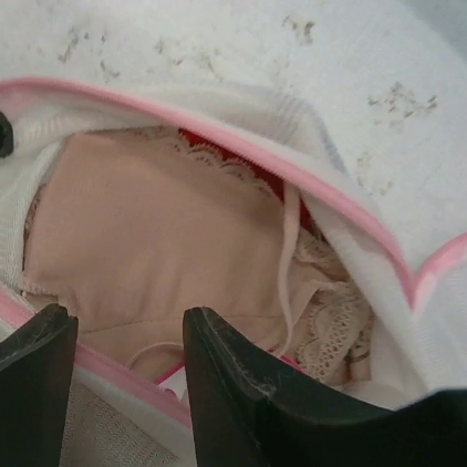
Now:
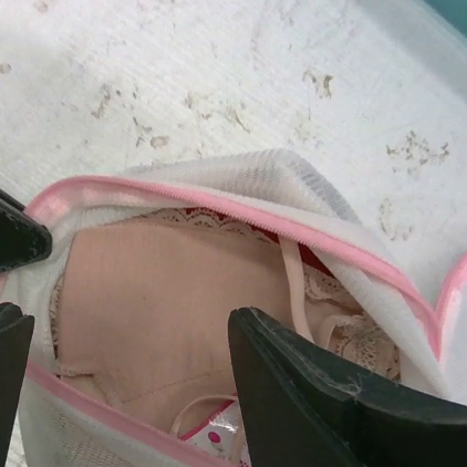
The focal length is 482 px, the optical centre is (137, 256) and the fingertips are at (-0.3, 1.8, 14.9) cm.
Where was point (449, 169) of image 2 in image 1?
[436, 123]
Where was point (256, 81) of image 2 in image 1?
[232, 26]
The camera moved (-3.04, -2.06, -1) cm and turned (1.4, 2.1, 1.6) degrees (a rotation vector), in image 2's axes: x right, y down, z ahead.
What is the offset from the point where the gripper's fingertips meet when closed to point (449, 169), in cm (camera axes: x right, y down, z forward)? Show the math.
Same point in image 1: (436, 123)
Lens distortion: small
Corrected for the turn = (436, 123) rotated by (-1.4, -2.1, -1.6) degrees = (407, 130)
Shift in x = 407 - 449 = -42 px
Pixels from centre = 407 - 137 = 270 px
Depth = (focal length * move right - pixels from centre * move ahead) / shift = (482 * (-3.04) - 270 * (-1)) / (-42) = (-1465.28 - (-270)) / (-42) = -1195.28 / (-42) = 28.5 cm
Right of the camera ≈ 18.7 cm
Down from the camera ≈ -5.2 cm
Offset = (right, down, depth) - fingertips = (18.7, -5.2, 28.5) - (-0.3, 1.8, 14.9) = (19.0, -7.0, 13.6) cm
Would closing now pinch that exact spot? no
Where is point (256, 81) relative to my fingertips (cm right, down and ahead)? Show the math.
Same point in image 1: (232, 26)
Lens distortion: small
Corrected for the turn = (232, 26) rotated by (-1.4, -2.1, -1.6) degrees = (207, 39)
Shift in x = 207 - 256 = -49 px
Pixels from centre = 207 - 137 = 70 px
Depth = (focal length * move right - pixels from centre * move ahead) / shift = (482 * (-3.04) - 70 * (-1)) / (-49) = (-1465.28 - (-70)) / (-49) = -1395.28 / (-49) = 28.5 cm
Right of the camera = (x - centre x) * depth / focal length = (256 - 137) * 28.5 / 482 = 7.0 cm
Down from the camera = (y - centre y) * depth / focal length = (81 - 256) * 28.5 / 482 = -10.3 cm
Offset = (right, down, depth) - fingertips = (7.0, -10.3, 28.5) - (-0.3, 1.8, 14.9) = (7.3, -12.1, 13.6) cm
Would closing now pinch that exact spot? no
